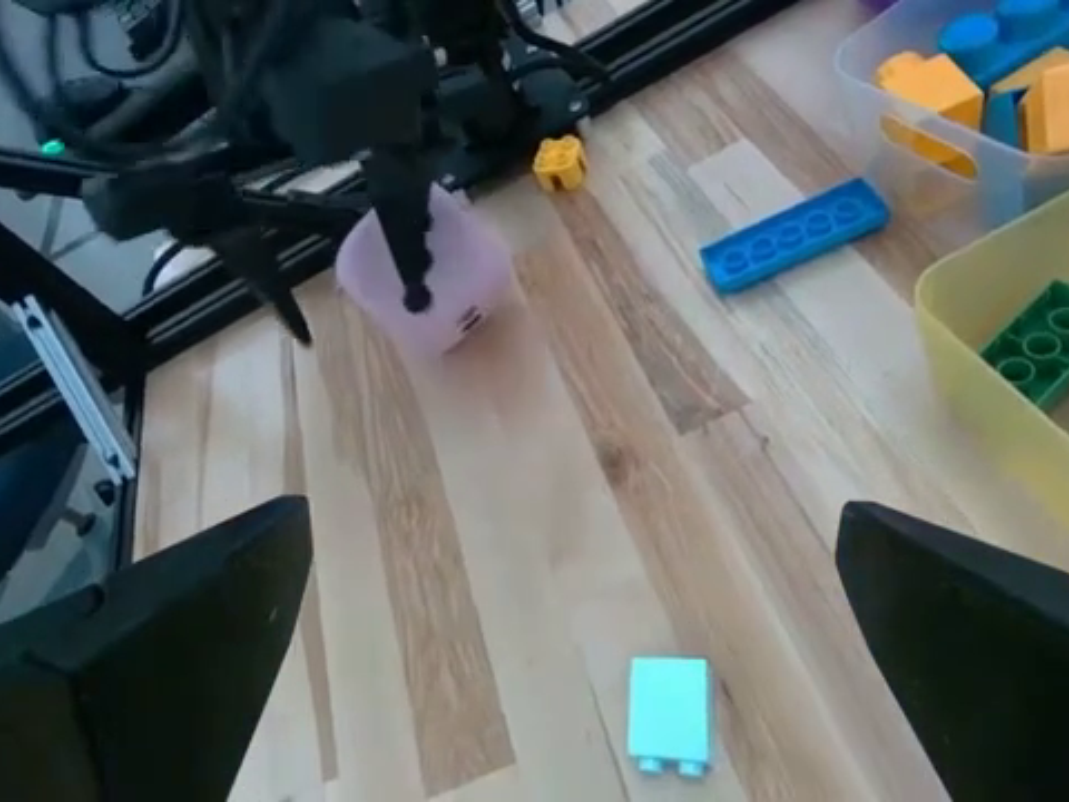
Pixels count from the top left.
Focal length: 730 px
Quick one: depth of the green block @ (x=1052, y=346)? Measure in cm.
30.4 centimeters.

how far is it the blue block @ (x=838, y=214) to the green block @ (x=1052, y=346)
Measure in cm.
12.9 centimeters.

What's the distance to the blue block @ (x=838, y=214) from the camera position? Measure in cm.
39.3 centimeters.

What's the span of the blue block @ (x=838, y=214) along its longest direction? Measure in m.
0.098 meters.

